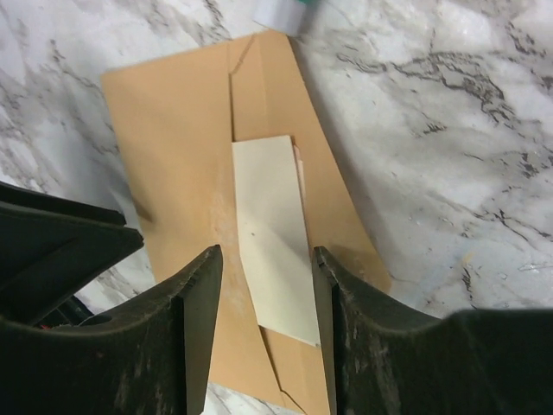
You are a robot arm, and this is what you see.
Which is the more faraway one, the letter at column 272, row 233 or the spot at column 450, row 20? the letter at column 272, row 233
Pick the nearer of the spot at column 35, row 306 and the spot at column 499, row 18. the spot at column 499, row 18
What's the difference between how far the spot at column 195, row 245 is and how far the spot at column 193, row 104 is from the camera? 1.3 in
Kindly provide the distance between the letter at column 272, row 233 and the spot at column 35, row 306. 5.0 in
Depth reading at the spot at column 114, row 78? 8.0 in
